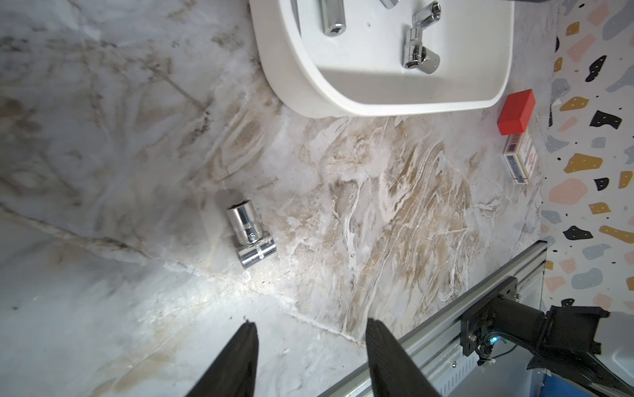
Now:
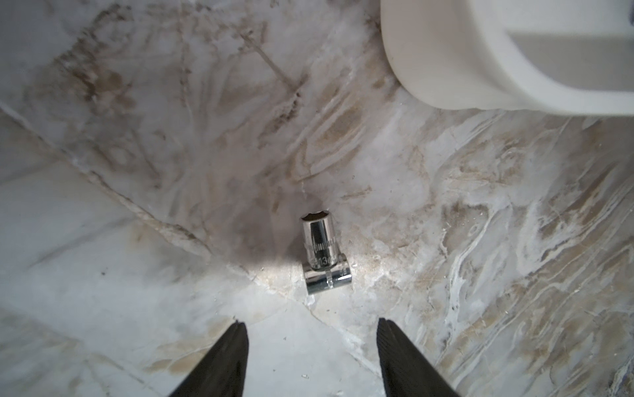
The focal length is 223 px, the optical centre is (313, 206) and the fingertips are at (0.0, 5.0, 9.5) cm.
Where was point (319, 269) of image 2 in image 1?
[249, 245]
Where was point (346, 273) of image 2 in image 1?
[271, 244]
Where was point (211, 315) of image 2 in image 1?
[154, 317]
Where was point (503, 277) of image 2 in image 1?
[376, 226]
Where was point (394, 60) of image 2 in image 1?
[274, 86]
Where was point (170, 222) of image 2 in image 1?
[96, 236]
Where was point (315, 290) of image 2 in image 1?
[249, 265]
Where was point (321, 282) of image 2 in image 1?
[253, 254]
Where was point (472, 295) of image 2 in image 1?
[361, 243]
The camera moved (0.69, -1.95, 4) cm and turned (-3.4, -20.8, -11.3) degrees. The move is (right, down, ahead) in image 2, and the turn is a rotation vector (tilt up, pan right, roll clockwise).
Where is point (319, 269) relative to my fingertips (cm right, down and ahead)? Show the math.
In image 1: (249, 245)
Lens distortion: small
Without the rotation = (249, 245) rotated by (3.4, 20.8, 11.3) degrees = (327, 225)
Shift in y = 225 − 269 = -44 px
Pixels from centre = 225 − 206 = 19 px
Depth = (focal length × move down − pixels from centre × move ahead) / shift = (223 × (-1.95) − 19 × 4) / (-44) = (-434.85 − 76) / (-44) = -510.85 / (-44) = 11.6 cm
Right of the camera ≈ 0.3 cm
Down from the camera ≈ 3.1 cm
From the fingertips = (right, down, depth) − fingertips = (0.3, 3.1, 11.6) − (0.0, 5.0, 9.5) = (0.3, -1.9, 2.1) cm
If I closed now, would that point be between the fingertips? no
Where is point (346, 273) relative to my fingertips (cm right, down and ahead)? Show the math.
In image 1: (271, 244)
Lens distortion: small
Without the rotation = (271, 244) rotated by (3.4, 20.8, 11.3) degrees = (347, 229)
Shift in y = 229 − 273 = -44 px
Pixels from centre = 229 − 206 = 23 px
Depth = (focal length × move down − pixels from centre × move ahead) / shift = (223 × (-1.95) − 23 × 4) / (-44) = (-434.85 − 92) / (-44) = -526.85 / (-44) = 12.0 cm
Right of the camera ≈ 1.8 cm
Down from the camera ≈ 3.4 cm
From the fingertips = (right, down, depth) − fingertips = (1.8, 3.4, 12.0) − (0.0, 5.0, 9.5) = (1.8, -1.6, 2.5) cm
If I closed now, would that point be between the fingertips? no
